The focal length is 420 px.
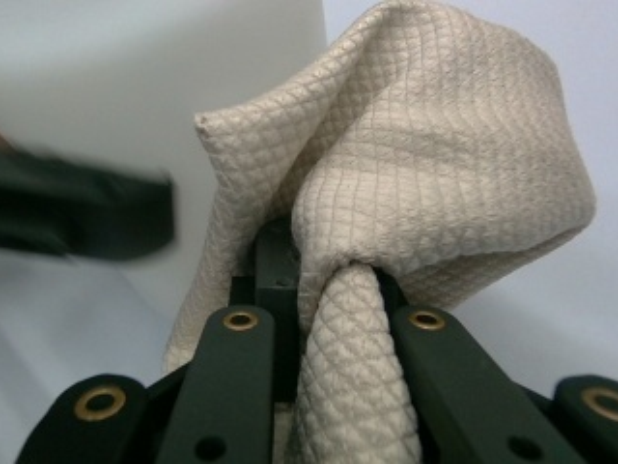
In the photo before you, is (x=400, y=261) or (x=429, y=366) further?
(x=400, y=261)

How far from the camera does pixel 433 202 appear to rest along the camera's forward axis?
0.280 ft

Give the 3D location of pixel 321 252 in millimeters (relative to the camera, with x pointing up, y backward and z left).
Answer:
(-4, -81, -2)

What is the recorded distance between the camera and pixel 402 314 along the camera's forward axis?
0.251 feet

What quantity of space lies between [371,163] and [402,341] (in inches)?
1.50

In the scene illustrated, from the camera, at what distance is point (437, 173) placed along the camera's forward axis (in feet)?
0.291

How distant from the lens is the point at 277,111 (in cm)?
8.6

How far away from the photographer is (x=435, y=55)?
0.310ft

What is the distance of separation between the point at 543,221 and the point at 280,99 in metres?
0.061

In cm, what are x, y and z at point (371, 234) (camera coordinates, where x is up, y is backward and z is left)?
(-0.1, -8.1, -1.2)

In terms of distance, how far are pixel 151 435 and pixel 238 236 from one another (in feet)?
0.162

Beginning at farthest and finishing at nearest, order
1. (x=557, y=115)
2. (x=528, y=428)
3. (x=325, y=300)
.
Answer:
(x=557, y=115) > (x=325, y=300) > (x=528, y=428)

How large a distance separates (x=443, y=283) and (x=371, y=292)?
36 mm

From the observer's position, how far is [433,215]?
3.31 inches

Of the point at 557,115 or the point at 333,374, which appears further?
the point at 557,115

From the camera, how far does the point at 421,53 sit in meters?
0.095

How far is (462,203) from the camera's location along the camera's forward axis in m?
0.086
